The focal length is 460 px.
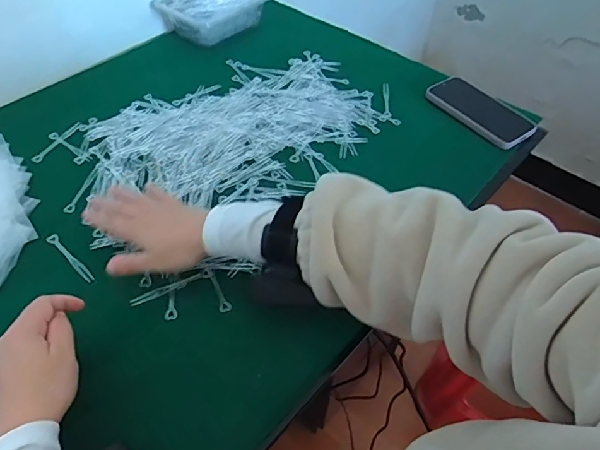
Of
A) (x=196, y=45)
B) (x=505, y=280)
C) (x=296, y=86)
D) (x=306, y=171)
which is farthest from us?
(x=196, y=45)

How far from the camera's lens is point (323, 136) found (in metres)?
0.64

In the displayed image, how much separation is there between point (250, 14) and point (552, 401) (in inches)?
29.21

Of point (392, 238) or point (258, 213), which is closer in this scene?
point (392, 238)

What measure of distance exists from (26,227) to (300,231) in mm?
325

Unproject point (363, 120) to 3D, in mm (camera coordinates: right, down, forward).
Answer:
(91, -150, 664)

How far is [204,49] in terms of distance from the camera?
787 millimetres

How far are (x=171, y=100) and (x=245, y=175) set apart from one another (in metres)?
0.19

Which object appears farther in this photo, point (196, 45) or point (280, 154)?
point (196, 45)

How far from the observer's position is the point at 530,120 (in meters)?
0.68

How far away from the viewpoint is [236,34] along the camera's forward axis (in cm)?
81.1

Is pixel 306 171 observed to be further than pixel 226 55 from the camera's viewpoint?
No

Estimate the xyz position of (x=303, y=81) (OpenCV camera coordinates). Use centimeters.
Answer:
(0.6, -22.2, 72.0)

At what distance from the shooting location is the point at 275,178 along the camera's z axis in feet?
1.94

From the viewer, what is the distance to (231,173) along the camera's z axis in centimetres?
59.0

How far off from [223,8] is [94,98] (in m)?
0.25

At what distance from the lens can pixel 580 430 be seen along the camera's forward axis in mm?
237

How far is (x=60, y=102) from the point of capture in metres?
0.67

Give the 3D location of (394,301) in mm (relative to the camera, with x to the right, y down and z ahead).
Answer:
(79, 65, 383)

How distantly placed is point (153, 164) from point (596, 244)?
0.49 meters

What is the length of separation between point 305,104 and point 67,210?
1.158ft

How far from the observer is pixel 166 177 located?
578 mm

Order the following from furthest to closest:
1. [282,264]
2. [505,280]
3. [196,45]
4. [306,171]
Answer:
[196,45] → [306,171] → [282,264] → [505,280]
